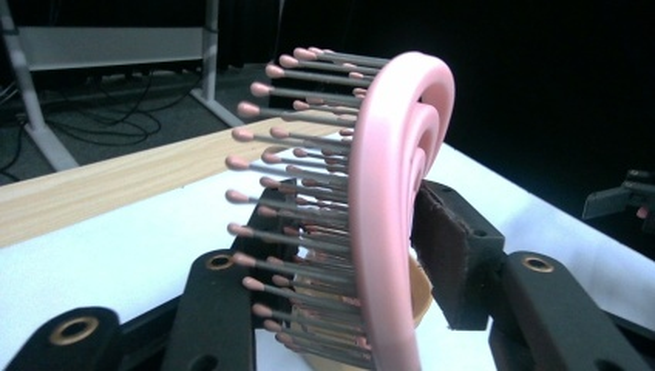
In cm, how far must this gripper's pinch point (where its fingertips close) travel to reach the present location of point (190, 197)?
24.5

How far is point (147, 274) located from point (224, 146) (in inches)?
8.45

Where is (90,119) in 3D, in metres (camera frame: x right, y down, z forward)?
(-1.021, -0.284, 1.431)

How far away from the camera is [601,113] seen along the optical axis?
88.1 centimetres

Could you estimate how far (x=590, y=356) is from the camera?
0.155ft

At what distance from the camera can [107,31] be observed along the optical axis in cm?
128.9

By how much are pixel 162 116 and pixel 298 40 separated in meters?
0.734

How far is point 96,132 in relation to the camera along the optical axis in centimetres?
137.7

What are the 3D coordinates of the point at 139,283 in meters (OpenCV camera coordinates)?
(-0.134, 0.070, 0.238)

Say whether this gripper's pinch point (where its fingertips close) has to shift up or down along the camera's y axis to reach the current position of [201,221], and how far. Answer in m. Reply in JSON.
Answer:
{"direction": "down", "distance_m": 0.024}

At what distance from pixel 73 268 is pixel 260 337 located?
14.1cm

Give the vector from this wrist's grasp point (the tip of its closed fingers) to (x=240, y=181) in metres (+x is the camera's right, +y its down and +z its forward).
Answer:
(-0.101, -0.012, 0.237)

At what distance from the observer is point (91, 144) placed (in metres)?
1.318

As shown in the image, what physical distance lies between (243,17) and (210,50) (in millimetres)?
491

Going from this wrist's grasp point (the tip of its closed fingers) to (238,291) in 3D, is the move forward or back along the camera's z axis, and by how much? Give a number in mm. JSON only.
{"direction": "back", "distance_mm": 52}

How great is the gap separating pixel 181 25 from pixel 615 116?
1628 mm

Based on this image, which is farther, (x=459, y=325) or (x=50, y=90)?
(x=50, y=90)

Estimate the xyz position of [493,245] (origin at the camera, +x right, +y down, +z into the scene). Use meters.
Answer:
(0.035, 0.013, 0.071)

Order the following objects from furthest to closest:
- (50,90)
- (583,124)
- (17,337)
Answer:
(50,90) > (583,124) > (17,337)

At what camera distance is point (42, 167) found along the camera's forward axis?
3.970ft

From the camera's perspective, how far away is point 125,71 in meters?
1.738

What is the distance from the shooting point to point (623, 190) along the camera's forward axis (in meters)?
0.319

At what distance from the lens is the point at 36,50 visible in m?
1.170

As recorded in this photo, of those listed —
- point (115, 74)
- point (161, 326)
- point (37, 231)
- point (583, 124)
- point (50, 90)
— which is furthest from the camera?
point (115, 74)

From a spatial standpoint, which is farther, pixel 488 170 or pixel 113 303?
pixel 488 170

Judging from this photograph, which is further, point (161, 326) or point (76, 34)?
point (76, 34)

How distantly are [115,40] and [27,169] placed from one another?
0.582 meters
